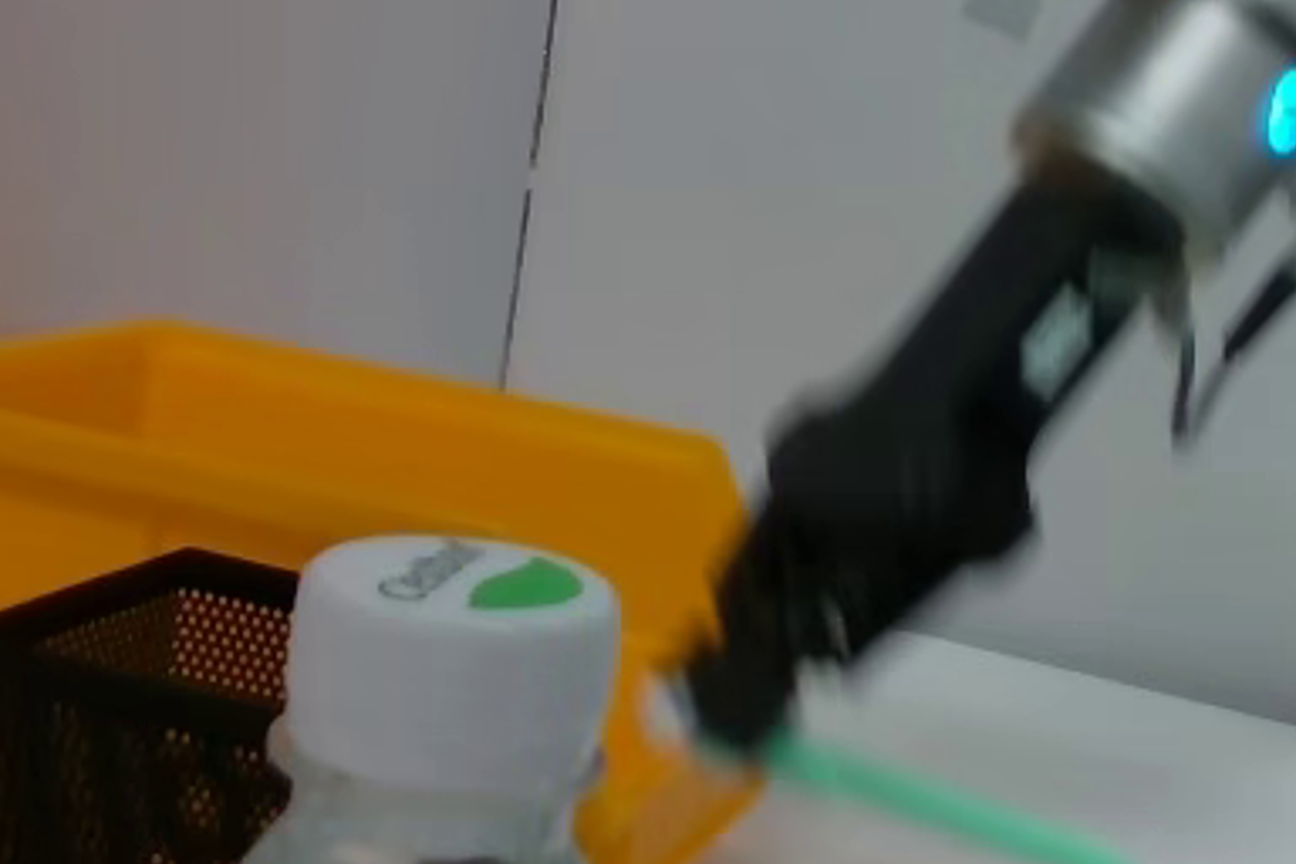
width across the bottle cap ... 30 millimetres
